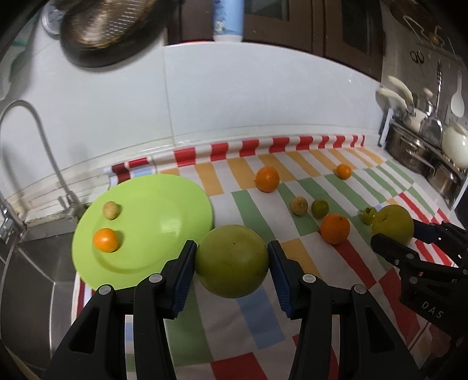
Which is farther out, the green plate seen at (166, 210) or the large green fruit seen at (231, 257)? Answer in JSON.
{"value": "green plate"}

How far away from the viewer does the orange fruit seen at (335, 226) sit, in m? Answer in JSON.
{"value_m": 0.197}

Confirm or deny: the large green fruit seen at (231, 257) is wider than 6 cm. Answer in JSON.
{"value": false}

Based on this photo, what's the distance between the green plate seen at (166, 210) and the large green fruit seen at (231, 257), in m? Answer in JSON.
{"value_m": 0.192}

